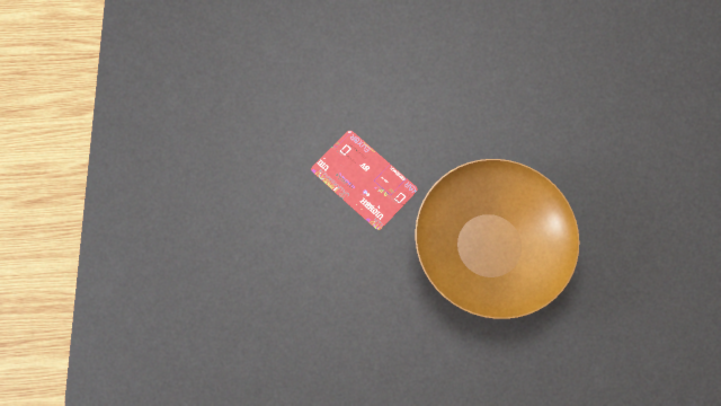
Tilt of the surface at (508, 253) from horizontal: 0 degrees
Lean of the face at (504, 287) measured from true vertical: 58 degrees
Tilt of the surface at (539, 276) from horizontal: 37 degrees
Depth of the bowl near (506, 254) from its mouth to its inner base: 3.6 centimetres
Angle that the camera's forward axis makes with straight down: 16 degrees
